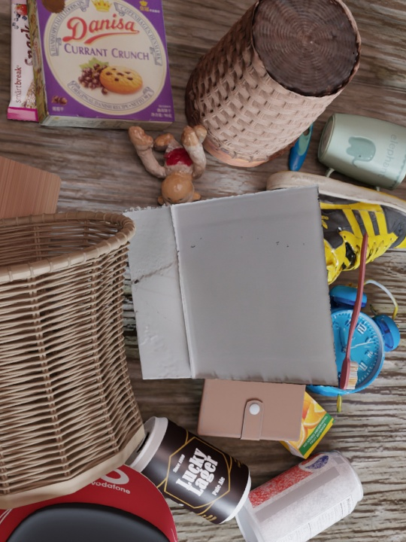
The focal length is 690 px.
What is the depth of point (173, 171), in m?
0.748
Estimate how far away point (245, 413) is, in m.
0.770
